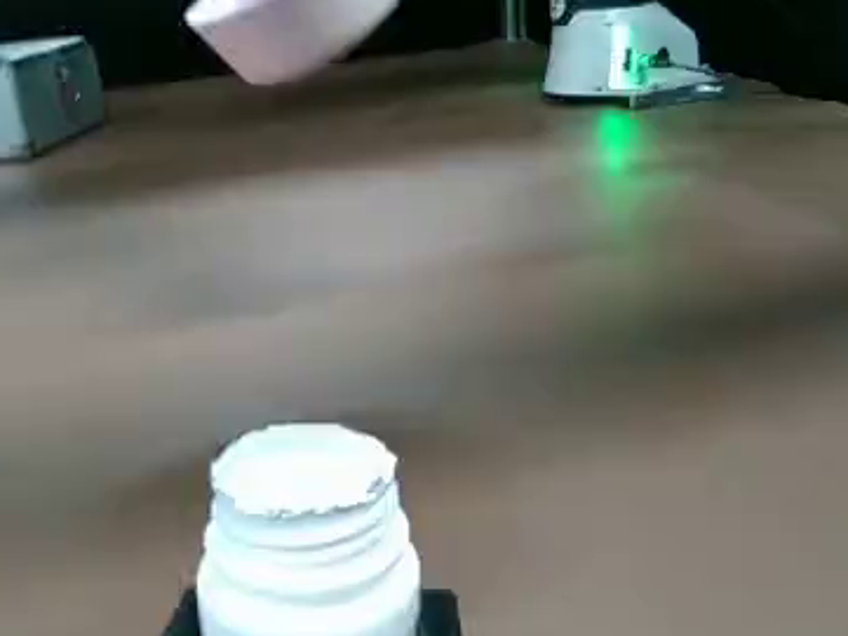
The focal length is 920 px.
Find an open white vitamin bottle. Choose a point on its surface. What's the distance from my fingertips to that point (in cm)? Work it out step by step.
Where the fingertips would meet: pixel (322, 634), depth ≈ 15.6 cm
Open white vitamin bottle: pixel (308, 634), depth ≈ 12.2 cm
Ahead = object depth − fingertip depth = 12.2 − 15.6 = -3.4 cm
Right of the fingertips ≈ 0.0 cm
Down from the fingertips ≈ -1.1 cm
Total distance = √(ahead² + right² + down²) = √((-3.4)² + 0.0² + (-1.1)²) = 3.6 cm
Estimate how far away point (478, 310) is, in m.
0.57
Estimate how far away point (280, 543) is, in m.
0.12
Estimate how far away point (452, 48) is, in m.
1.78
